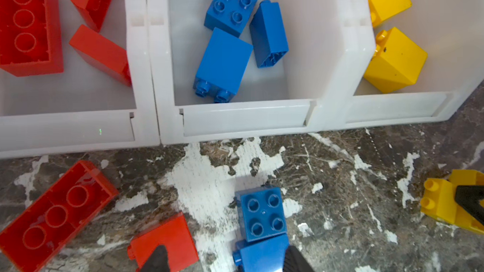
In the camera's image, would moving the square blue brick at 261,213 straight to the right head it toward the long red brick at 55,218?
no
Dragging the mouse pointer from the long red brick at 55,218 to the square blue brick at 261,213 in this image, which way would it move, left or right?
right
